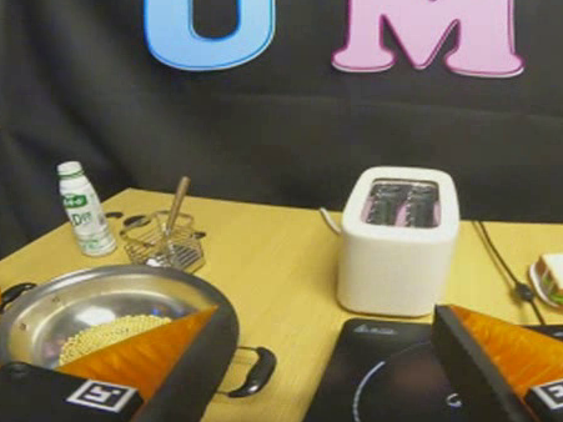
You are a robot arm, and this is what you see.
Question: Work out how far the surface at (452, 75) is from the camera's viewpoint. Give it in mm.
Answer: Approximately 600 millimeters

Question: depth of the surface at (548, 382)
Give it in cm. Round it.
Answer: Approximately 7 centimeters

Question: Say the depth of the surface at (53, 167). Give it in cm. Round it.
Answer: Approximately 92 centimeters

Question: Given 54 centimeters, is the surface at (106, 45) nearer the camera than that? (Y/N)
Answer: N

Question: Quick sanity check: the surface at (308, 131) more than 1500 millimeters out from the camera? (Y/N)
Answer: N

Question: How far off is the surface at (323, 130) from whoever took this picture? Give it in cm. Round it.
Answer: Approximately 74 centimeters

